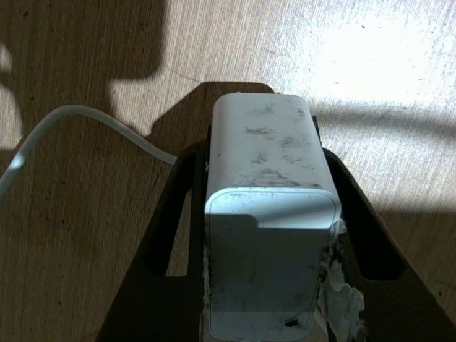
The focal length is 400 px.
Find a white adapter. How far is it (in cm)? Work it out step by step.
Location: (269, 193)
Opposite edges: (205, 218), (341, 217)
Span in the image = sqrt((341 - 205)**2 + (218 - 217)**2) = 136 px
Actual span ~ 3.0 cm
Distance from the camera = focal length * actual span / span in the image = 400 * 3.0 / 136 = 8.8 cm
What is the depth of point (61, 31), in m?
0.131
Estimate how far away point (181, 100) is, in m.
0.137
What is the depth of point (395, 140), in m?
0.139
